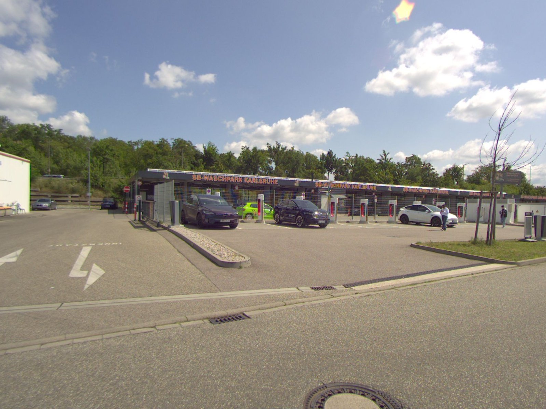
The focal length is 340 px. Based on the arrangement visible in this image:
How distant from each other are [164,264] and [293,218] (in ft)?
41.8

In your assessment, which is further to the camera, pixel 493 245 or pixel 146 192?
pixel 146 192

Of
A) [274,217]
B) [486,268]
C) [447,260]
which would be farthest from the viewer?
[274,217]

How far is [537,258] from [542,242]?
4478 millimetres

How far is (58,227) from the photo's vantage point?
14.7 m

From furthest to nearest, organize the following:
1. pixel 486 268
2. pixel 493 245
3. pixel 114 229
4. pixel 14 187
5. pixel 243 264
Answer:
pixel 14 187 → pixel 114 229 → pixel 493 245 → pixel 486 268 → pixel 243 264

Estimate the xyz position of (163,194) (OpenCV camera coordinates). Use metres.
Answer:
(-5.74, -0.51, 17.81)

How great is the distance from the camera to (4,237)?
11.1m

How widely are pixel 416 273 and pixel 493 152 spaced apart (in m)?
8.00

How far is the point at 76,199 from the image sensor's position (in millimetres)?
49351

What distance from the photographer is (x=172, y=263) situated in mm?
7974

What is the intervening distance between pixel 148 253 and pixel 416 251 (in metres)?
8.41

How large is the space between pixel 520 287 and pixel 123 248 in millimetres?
9675

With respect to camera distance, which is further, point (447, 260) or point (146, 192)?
point (146, 192)

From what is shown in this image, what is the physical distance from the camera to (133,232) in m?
13.1

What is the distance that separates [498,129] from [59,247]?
15.4 meters

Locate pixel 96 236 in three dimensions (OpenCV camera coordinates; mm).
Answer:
(-6122, 1050, 11798)

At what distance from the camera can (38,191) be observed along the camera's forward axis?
47571 millimetres

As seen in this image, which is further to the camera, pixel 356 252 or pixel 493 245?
pixel 493 245

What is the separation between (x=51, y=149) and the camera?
262 ft

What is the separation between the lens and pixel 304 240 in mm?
12411

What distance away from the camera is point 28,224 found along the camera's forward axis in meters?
16.2

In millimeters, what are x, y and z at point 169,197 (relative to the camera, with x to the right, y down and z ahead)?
(-4938, -324, 16164)
